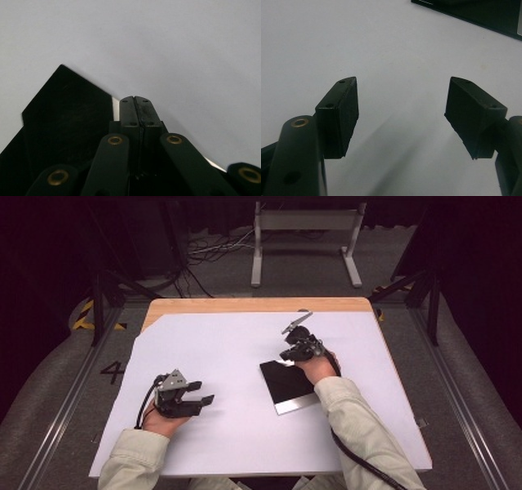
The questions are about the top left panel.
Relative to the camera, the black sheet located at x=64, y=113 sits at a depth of 11.4 cm.
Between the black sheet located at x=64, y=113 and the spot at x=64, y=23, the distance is 9.5 cm.
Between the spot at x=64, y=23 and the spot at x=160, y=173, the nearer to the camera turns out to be the spot at x=160, y=173.
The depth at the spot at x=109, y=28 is 16.0 cm.
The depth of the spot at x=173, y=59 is 15.1 cm.
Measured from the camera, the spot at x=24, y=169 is 10.3 cm away.
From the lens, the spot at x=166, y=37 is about 15.8 cm away.
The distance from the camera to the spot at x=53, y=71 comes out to 14.7 cm.
